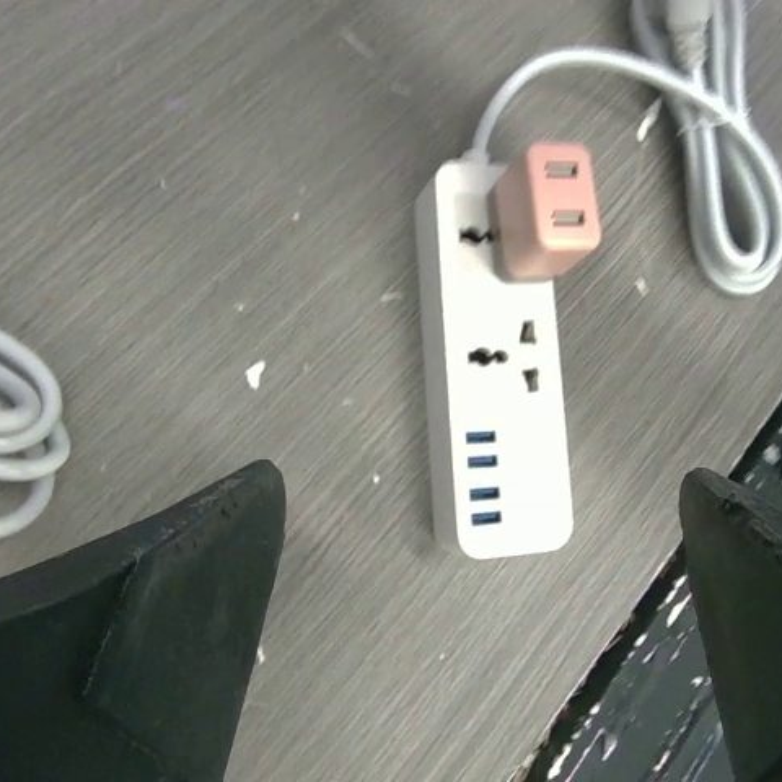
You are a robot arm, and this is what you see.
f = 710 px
Query: How far ahead along the tool axis is the white power strip from the TCP (inches)? Digits only.
Result: 4.7
Query: Please check if the fingers are aligned to the white power strip within 1 inch. Reply YES or NO.
Result: NO
